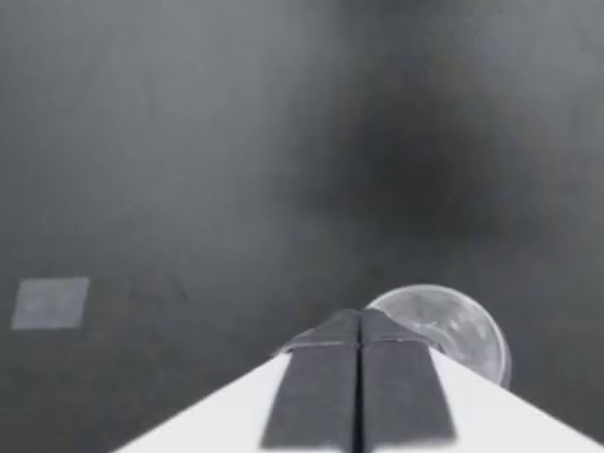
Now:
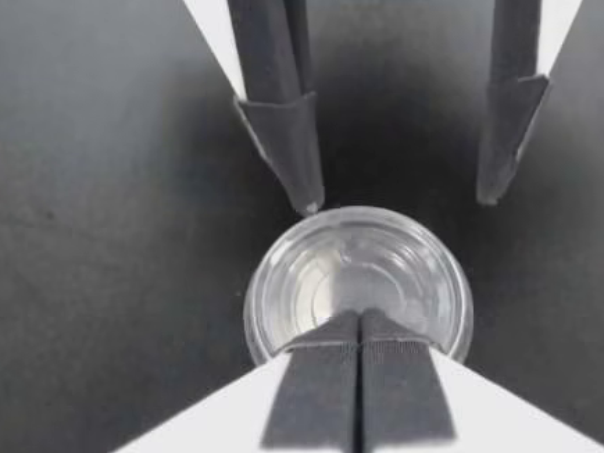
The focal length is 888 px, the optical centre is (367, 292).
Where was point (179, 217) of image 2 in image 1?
[283, 297]
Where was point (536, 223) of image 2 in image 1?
[557, 300]
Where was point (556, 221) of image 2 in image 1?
[572, 299]
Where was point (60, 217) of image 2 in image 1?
[193, 297]
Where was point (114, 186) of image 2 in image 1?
[233, 274]
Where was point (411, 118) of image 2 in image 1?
[459, 222]
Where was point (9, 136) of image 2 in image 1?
[152, 237]
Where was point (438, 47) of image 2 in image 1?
[478, 169]
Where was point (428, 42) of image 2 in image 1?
[471, 164]
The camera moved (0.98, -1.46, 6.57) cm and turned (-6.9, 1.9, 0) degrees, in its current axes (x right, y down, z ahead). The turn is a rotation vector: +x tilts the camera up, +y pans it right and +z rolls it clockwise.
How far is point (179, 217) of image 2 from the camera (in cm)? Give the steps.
In image 1: (283, 297)
Lens distortion: small
With the camera's turn undone = (283, 297) rotated by (6.9, -1.9, 0) degrees = (252, 189)
Disparity in x = 252 - 179 = 73 px
Pixels from centre = 252 - 367 = -115 px
Depth = (focal length * move right - pixels from centre * move ahead) / disparity = (888 * 0.98 - (-115) * 6.57) / 73 = (870.24 - (-755.55)) / 73 = 1625.79 / 73 = 22.3 cm
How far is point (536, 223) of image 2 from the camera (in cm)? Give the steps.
In image 1: (557, 300)
Lens distortion: small
With the camera's turn undone = (557, 300) rotated by (6.9, -1.9, 0) degrees = (527, 193)
Disparity in y = 193 - 223 = -30 px
Pixels from centre = 193 - 292 = -99 px
Depth = (focal length * move down - pixels from centre * move ahead) / disparity = (888 * (-1.46) - (-99) * 6.57) / (-30) = (-1296.48 - (-650.43)) / (-30) = -646.05 / (-30) = 21.5 cm
